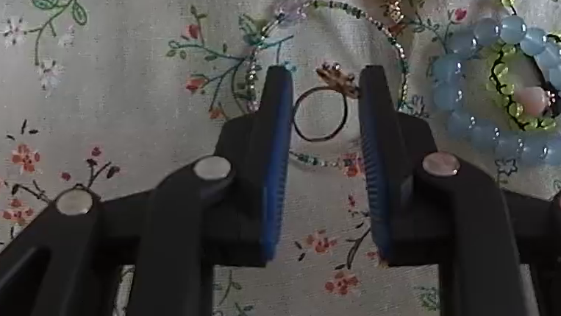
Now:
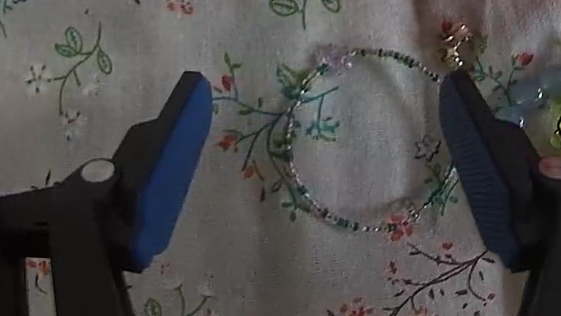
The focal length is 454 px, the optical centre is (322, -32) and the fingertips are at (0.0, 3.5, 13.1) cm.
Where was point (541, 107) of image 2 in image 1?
[475, 56]
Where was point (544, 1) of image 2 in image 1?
out of view
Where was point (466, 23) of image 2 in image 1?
out of view
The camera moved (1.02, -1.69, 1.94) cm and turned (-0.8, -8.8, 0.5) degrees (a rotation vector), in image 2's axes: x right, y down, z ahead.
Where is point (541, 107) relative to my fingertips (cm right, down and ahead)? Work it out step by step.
In image 1: (475, 56)
Lens distortion: too large to triangulate
Depth by eye ≈ 14.3 cm
Right of the camera ≈ 7.8 cm
Down from the camera ≈ 5.0 cm
From the fingertips = (right, down, depth) - fingertips = (7.8, 5.0, 14.3) - (0.0, 3.5, 13.1) = (7.8, 1.5, 1.2) cm
Between the fingers? no
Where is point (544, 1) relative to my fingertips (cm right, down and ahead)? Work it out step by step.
In image 1: out of view, so can't triangulate
Depth by eye ≈ 15.8 cm
Right of the camera ≈ 8.5 cm
Down from the camera ≈ 1.2 cm
From the fingertips = (right, down, depth) - fingertips = (8.5, 1.2, 15.8) - (0.0, 3.5, 13.1) = (8.5, -2.3, 2.7) cm
Between the fingers? no
